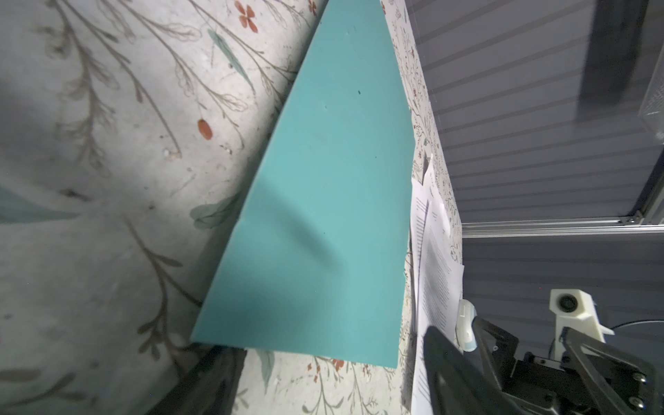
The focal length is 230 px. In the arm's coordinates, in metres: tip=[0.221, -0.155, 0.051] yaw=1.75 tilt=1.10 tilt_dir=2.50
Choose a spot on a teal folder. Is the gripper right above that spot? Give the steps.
Teal folder: at (305, 291)
Spot straight below the gripper: (280, 330)
Error right in the image ~ 0.016 m
Error up in the image ~ 0.014 m
Image right, in the arm's axes = (cos(yaw), sin(yaw)) = (cos(1.75), sin(1.75)) = (-0.178, 0.984)
Image up, in the arm's axes = (-sin(yaw), cos(yaw)) = (-0.984, -0.178)
Move = error right * image right + error up * image up = 0.016 * (-0.178, 0.984) + 0.014 * (-0.984, -0.178) = (-0.017, 0.013) m
Target = tip + move = (0.221, -0.155) + (-0.017, 0.013) = (0.204, -0.142) m
Length of the move = sqrt((-0.017)**2 + 0.013**2) = 0.021 m
Lined up (within 0.02 m)? 0.021 >= 0.02, so no
